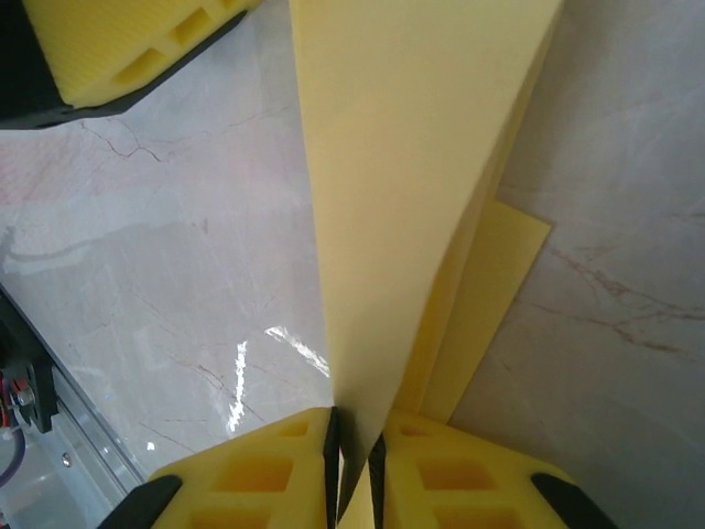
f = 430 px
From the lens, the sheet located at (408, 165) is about 2.9 in away.
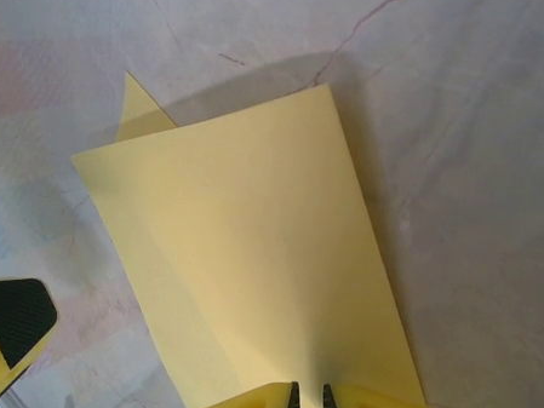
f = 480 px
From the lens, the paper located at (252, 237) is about 3.6 in away.
